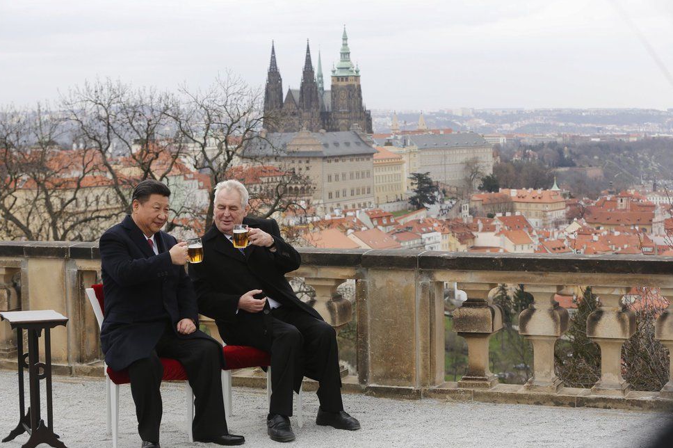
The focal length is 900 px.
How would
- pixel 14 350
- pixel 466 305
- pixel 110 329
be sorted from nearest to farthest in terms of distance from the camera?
1. pixel 110 329
2. pixel 466 305
3. pixel 14 350

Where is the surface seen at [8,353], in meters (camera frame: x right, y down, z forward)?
(-1.88, 0.74, 5.16)

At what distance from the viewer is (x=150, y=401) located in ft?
11.1

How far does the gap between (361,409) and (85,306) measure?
1758 millimetres

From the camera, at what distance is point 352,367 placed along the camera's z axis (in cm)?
2925

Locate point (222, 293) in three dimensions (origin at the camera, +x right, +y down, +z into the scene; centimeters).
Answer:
(-49, 30, 385)

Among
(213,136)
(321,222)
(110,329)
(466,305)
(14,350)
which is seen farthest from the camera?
(321,222)

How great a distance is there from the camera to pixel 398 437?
3.64m

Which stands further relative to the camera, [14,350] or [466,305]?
[14,350]

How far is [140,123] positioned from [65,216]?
3630 millimetres

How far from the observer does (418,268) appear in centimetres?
422

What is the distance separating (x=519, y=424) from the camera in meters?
3.76

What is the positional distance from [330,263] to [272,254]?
1.74ft

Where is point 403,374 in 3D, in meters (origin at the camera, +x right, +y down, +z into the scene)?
(0.32, 0.72, 4.32)

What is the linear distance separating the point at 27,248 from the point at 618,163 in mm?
29587

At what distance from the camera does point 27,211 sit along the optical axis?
88.5ft

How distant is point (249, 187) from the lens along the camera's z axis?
94.4ft

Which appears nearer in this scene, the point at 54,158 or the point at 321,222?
the point at 54,158

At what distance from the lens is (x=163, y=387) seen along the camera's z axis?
4.67 meters

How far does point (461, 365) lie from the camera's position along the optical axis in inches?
1060

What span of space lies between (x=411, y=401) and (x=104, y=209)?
24143 millimetres

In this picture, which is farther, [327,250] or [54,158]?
[54,158]

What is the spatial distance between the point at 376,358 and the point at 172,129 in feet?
84.0
